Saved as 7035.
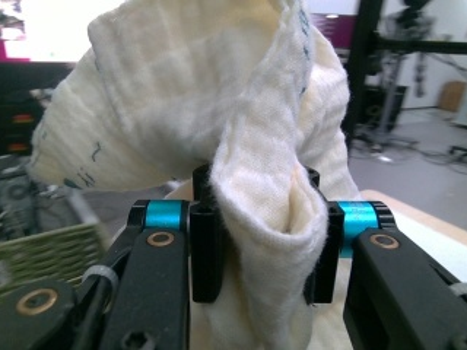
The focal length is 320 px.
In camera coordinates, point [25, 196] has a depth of 1.43m.
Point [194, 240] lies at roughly 0.08m from the camera.
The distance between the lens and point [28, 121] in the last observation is 2.32m.
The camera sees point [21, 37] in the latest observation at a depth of 1.35m.
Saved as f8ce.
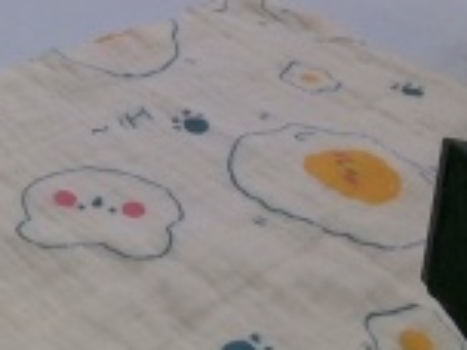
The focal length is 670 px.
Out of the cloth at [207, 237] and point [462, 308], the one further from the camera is the cloth at [207, 237].
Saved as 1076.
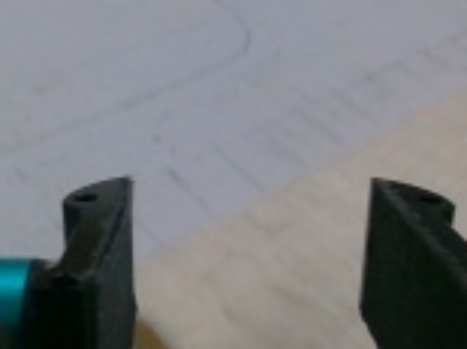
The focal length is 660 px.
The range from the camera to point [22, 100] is 0.21m.
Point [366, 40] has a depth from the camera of 0.28m.
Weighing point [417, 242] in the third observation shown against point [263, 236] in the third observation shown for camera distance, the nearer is point [417, 242] in the third observation shown.
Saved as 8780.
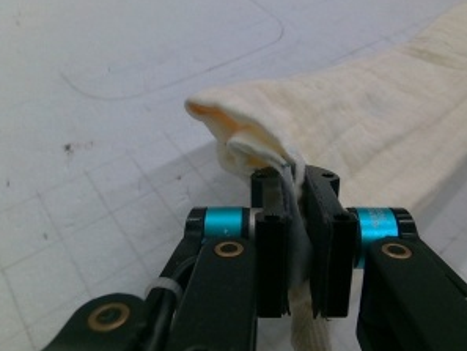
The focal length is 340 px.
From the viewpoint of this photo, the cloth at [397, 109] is 0.15m away.
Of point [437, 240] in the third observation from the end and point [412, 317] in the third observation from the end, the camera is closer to point [437, 240] in the third observation from the end.
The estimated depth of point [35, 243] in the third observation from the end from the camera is 0.21m.
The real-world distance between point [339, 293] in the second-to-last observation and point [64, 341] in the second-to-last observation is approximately 0.07m.
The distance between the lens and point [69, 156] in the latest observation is 0.16m.
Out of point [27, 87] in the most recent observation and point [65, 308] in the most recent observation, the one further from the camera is point [27, 87] in the most recent observation.
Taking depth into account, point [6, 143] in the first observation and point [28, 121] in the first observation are 0.23m apart.
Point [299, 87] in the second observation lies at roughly 0.33m from the camera.
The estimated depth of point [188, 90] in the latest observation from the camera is 0.19m.
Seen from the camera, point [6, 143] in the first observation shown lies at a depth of 2.29m.
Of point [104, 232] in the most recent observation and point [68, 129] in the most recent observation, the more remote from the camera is point [68, 129] in the most recent observation.
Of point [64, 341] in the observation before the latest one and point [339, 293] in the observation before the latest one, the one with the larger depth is point [339, 293] in the observation before the latest one.
